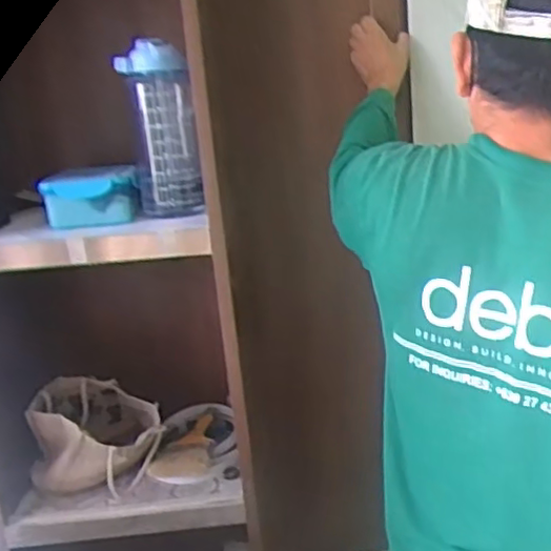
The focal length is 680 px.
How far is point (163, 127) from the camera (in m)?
1.101
